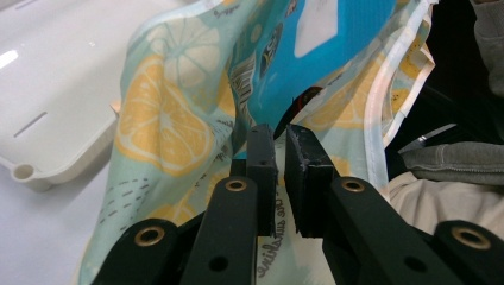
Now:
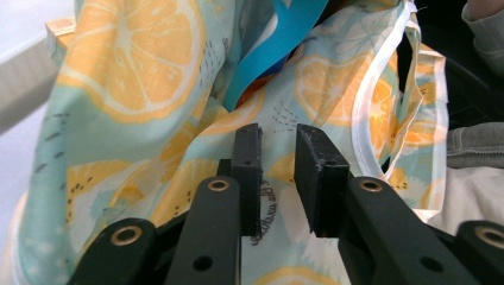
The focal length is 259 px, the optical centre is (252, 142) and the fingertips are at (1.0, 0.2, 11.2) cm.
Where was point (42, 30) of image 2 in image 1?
[112, 113]
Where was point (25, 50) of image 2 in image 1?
[105, 130]
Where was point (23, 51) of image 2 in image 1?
[104, 131]
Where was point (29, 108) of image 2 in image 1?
[101, 166]
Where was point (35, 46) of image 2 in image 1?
[110, 126]
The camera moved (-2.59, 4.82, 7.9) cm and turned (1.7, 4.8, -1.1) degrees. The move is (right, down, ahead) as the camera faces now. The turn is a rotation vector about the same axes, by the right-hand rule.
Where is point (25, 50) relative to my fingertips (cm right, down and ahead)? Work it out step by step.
Match in image 1: (105, 130)
Lens distortion: small
Corrected for the turn = (105, 130) rotated by (-1.7, -4.8, 1.1) degrees = (75, 134)
Parallax in y = 134 - 50 = 84 px
Pixels from centre = 134 - 142 = -8 px
Depth = (focal length · move down - pixels from centre · move ahead) / parallax = (259 · 4.82 - (-8) · 7.9) / 84 = (1248.38 - (-63.2)) / 84 = 1311.58 / 84 = 15.6 cm
Right of the camera = (x - centre x) · depth / focal length = (25 - 252) · 15.6 / 259 = -13.7 cm
Down from the camera = (y - centre y) · depth / focal length = (50 - 142) · 15.6 / 259 = -5.5 cm
Offset = (right, down, depth) - fingertips = (-13.7, -5.5, 15.6) - (1.0, 0.2, 11.2) = (-14.7, -5.7, 4.4) cm
Between the fingers? no
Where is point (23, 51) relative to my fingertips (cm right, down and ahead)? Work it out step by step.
Match in image 1: (104, 131)
Lens distortion: small
Corrected for the turn = (104, 131) rotated by (-1.7, -4.8, 1.1) degrees = (74, 135)
Parallax in y = 135 - 51 = 84 px
Pixels from centre = 135 - 142 = -7 px
Depth = (focal length · move down - pixels from centre · move ahead) / parallax = (259 · 4.82 - (-7) · 7.9) / 84 = (1248.38 - (-55.3)) / 84 = 1303.68 / 84 = 15.5 cm
Right of the camera = (x - centre x) · depth / focal length = (23 - 252) · 15.5 / 259 = -13.7 cm
Down from the camera = (y - centre y) · depth / focal length = (51 - 142) · 15.5 / 259 = -5.4 cm
Offset = (right, down, depth) - fingertips = (-13.7, -5.4, 15.5) - (1.0, 0.2, 11.2) = (-14.7, -5.6, 4.3) cm
Between the fingers? no
